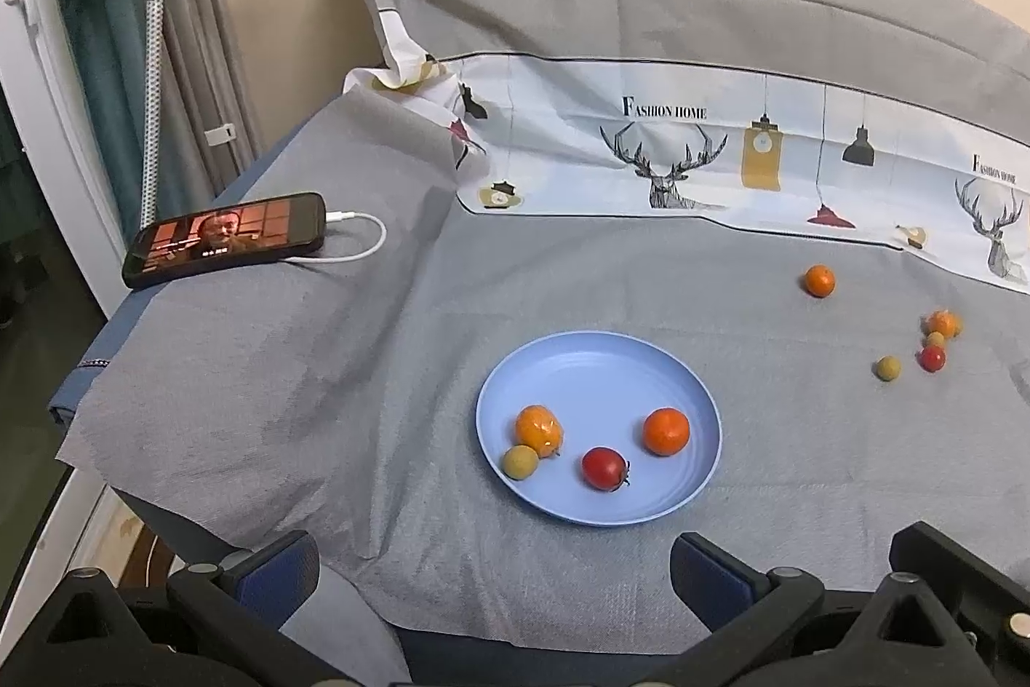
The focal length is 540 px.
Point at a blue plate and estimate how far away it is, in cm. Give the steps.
Position in the image: (600, 380)
Edges: (477, 429), (720, 429)
Apparent size = 720 - 477 = 243 px
Real size ≈ 19.3 cm
Distance from the camera = focal length · real size / apparent size = 540 · 19.3 / 243 = 42.9 cm
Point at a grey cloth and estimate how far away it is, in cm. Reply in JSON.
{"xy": [265, 400], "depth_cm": 30.0}
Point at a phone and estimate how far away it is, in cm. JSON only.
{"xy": [273, 229], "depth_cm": 35.4}
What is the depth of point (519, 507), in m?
0.385
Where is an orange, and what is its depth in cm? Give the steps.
Position in the image: (665, 429)
Edges: (666, 407), (666, 455)
Apparent size = 455 - 407 = 48 px
Real size ≈ 3.7 cm
Distance from the camera = focal length · real size / apparent size = 540 · 3.7 / 48 = 41.6 cm
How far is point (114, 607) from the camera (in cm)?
7.1
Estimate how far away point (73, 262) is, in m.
0.800
